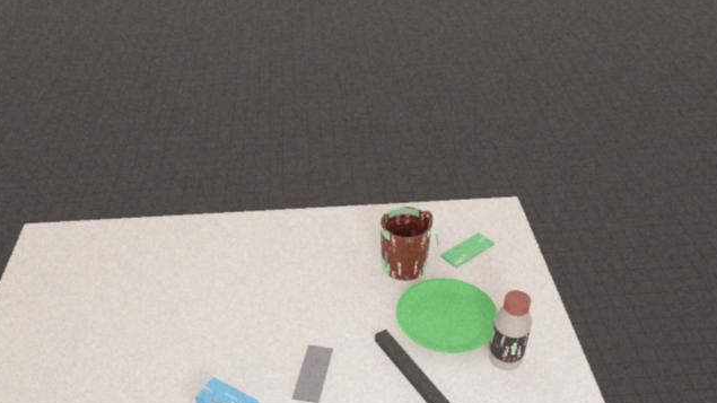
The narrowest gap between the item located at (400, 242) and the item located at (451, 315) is 1.6 cm.
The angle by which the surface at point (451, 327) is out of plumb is 90 degrees.
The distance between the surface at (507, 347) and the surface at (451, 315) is 11.2 cm.
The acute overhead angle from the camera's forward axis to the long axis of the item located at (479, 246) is 50 degrees.
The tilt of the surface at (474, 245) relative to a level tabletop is 1 degree.
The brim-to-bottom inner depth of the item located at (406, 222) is 7.7 cm.
